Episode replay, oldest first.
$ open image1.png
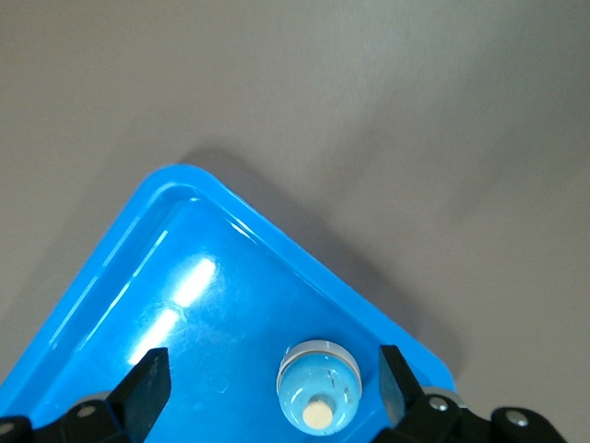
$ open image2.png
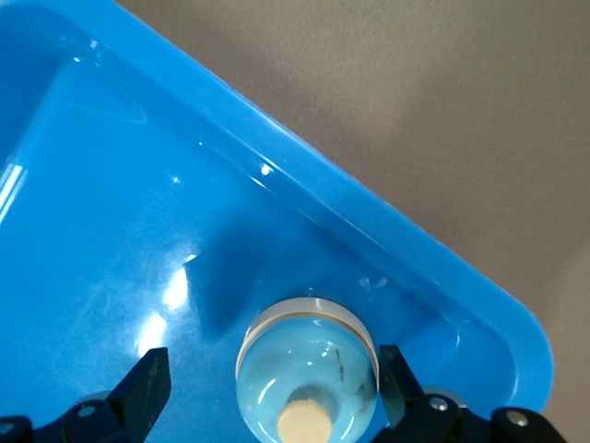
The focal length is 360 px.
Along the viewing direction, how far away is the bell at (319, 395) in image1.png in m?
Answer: It's roughly 0.244 meters from the lens.
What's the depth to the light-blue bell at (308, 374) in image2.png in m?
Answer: Its depth is about 0.135 meters.
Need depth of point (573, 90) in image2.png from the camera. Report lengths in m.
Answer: Roughly 0.148 meters.
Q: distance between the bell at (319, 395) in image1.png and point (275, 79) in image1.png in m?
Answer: It's about 0.221 meters.
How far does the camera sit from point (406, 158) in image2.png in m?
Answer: 0.157 meters, roughly.
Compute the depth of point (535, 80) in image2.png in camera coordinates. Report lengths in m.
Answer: Looks like 0.148 meters.
